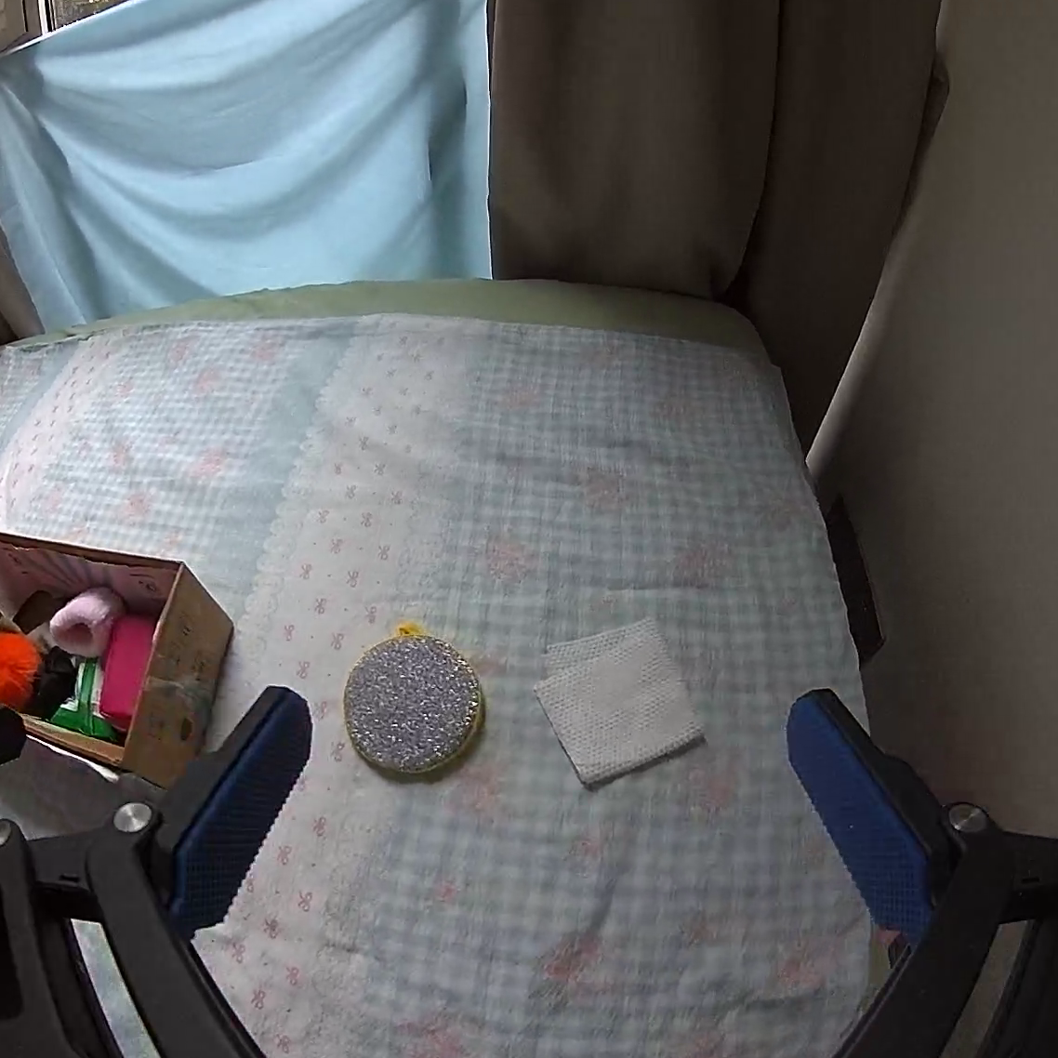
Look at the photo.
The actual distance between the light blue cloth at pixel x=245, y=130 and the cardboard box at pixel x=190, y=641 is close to 91.1 centimeters.
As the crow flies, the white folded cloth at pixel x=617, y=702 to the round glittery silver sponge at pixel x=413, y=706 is 15.0 centimeters.
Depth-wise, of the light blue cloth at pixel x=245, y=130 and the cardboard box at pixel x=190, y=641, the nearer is the cardboard box.
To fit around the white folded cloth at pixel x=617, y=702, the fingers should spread 10.5 centimeters.
